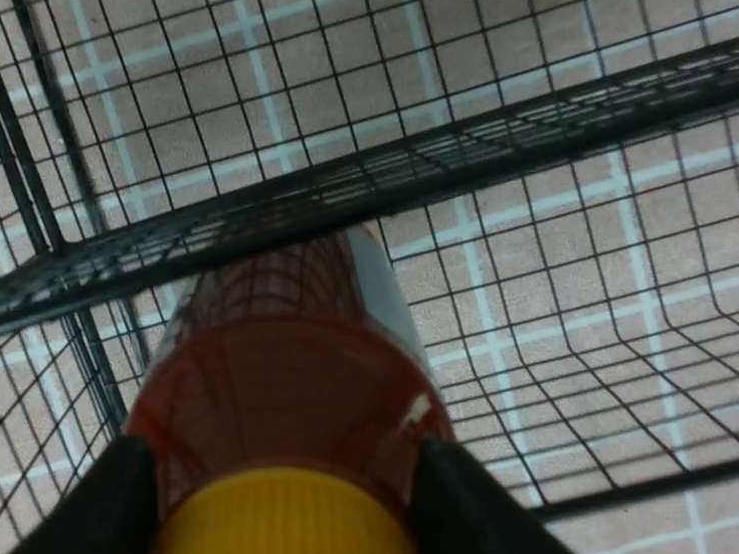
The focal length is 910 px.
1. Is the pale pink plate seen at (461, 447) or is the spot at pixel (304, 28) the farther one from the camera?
pale pink plate not found
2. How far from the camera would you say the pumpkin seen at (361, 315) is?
not in this picture
